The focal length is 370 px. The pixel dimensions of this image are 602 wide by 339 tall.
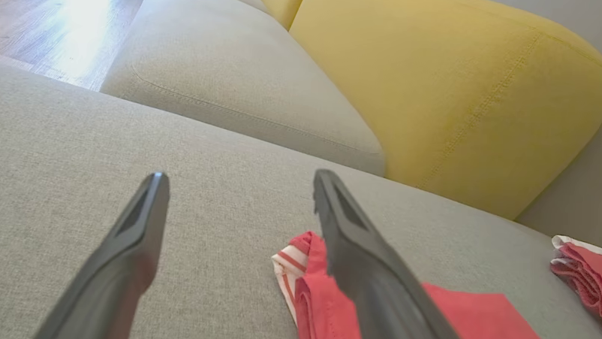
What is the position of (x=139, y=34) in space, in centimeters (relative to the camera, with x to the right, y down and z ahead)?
(-32.7, -27.8, 69.9)

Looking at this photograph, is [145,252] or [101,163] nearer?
[145,252]

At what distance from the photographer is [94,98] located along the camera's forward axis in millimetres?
380

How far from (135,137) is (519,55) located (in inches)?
25.75

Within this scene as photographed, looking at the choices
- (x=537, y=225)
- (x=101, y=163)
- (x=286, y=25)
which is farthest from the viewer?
(x=286, y=25)

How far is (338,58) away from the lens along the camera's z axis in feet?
3.768

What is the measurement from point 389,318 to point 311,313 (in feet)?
0.552

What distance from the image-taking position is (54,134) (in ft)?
0.927

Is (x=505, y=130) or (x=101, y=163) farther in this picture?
(x=505, y=130)

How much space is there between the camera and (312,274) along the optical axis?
0.249m

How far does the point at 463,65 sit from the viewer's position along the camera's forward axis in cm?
73.9

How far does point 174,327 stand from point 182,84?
1.504 feet

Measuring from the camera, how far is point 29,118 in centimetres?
28.7

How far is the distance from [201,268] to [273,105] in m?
0.463

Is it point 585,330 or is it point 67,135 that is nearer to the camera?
point 67,135

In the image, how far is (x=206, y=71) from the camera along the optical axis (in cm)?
63.2

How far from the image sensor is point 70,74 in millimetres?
1099

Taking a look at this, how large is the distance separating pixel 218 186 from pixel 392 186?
290mm

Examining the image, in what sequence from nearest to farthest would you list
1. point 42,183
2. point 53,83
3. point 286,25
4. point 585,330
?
1. point 42,183
2. point 53,83
3. point 585,330
4. point 286,25

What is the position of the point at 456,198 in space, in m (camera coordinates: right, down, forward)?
(0.307, 0.058, 0.802)

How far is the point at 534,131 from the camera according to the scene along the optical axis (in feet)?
2.434

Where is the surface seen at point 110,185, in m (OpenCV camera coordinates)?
(-0.146, 0.013, 0.265)

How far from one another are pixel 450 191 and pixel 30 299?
0.751 m
